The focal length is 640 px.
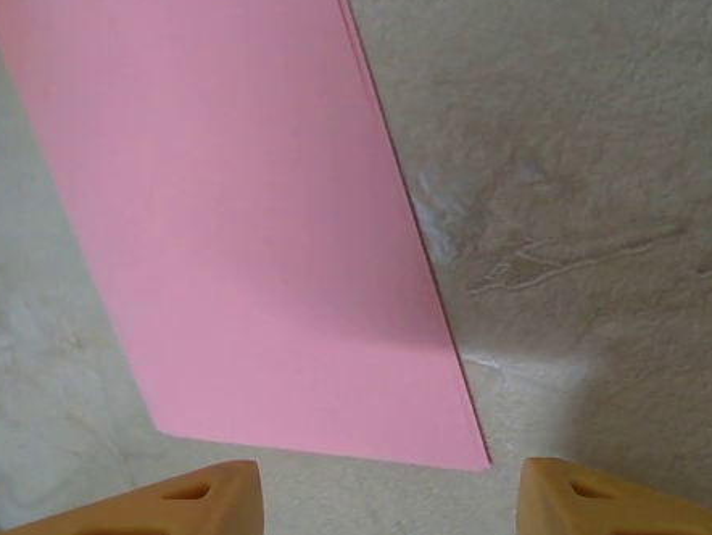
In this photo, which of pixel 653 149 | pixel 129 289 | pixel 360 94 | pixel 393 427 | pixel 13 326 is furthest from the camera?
pixel 13 326

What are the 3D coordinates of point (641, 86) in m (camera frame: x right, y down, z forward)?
(0.031, -0.020, 0.068)

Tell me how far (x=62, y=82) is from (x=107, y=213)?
0.098 ft

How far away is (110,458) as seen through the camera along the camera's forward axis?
0.720 feet

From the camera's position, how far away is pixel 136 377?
0.179m

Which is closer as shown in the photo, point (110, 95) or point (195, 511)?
point (195, 511)

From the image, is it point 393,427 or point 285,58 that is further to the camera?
point 393,427

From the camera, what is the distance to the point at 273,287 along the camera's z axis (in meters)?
0.124

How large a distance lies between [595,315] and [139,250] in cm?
10.5

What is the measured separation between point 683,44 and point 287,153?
2.44 inches

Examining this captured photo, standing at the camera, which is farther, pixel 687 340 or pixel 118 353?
pixel 118 353

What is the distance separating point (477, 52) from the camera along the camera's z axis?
7.8 cm

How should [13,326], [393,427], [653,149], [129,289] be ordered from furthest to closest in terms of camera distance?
[13,326], [129,289], [393,427], [653,149]

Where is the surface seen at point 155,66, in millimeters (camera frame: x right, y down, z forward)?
(-37, -37, 117)

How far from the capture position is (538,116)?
7.6cm

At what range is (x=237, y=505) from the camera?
8.2cm

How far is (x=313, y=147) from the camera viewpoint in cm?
10.2

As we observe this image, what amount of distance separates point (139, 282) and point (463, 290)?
0.297 feet

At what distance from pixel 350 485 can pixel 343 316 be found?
0.044 metres

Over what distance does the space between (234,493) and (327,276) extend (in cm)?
4.3

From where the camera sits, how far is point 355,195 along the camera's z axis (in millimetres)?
101

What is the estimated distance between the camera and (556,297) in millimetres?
86

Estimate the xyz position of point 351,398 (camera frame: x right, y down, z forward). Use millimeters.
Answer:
(-1, 25, 123)
